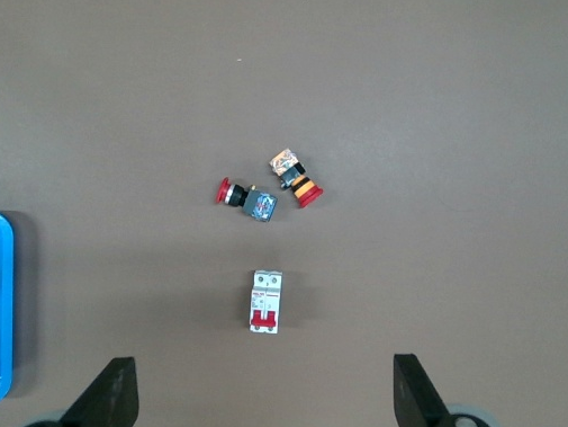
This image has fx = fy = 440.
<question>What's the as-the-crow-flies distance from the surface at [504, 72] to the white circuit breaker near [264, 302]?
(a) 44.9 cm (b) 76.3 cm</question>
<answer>(a) 44.9 cm</answer>
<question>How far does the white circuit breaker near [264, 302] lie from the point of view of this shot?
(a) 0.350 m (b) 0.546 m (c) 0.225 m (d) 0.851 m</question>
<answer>(b) 0.546 m</answer>
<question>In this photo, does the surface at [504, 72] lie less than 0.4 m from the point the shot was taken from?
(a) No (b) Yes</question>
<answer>(a) No</answer>
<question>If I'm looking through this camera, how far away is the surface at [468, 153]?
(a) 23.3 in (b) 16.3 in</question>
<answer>(a) 23.3 in</answer>
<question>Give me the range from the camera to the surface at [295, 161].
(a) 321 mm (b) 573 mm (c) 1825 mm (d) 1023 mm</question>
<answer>(b) 573 mm</answer>
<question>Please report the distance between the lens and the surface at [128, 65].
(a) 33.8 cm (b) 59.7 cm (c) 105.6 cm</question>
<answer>(b) 59.7 cm</answer>
